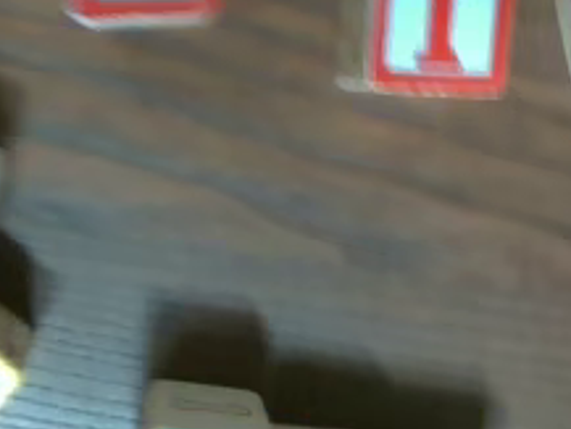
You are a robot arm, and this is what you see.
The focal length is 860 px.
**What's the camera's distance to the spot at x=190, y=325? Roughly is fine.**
It's roughly 218 mm from the lens.

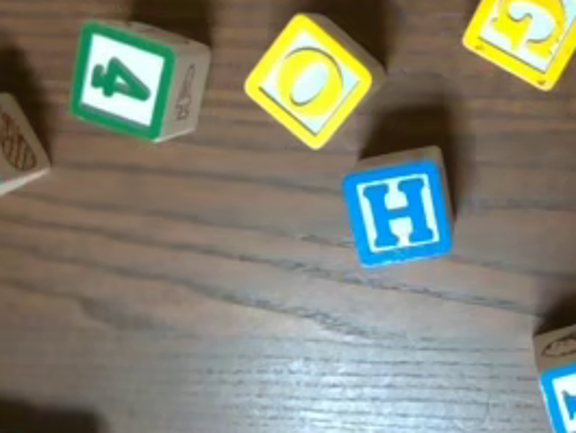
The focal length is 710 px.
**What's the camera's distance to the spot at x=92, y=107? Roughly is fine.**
It's roughly 237 mm from the lens.

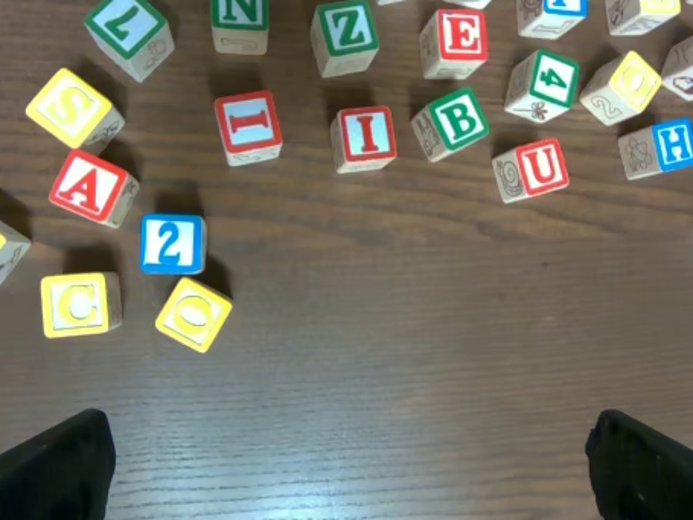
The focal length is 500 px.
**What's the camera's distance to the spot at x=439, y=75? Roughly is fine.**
It's roughly 308 mm from the lens.

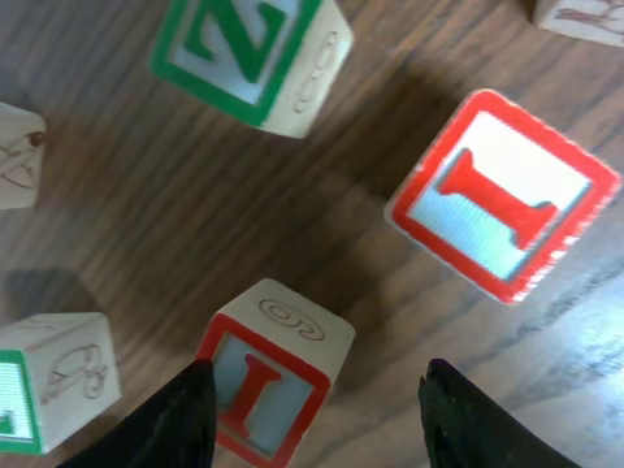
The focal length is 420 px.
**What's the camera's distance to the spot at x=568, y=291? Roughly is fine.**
It's roughly 102 mm from the lens.

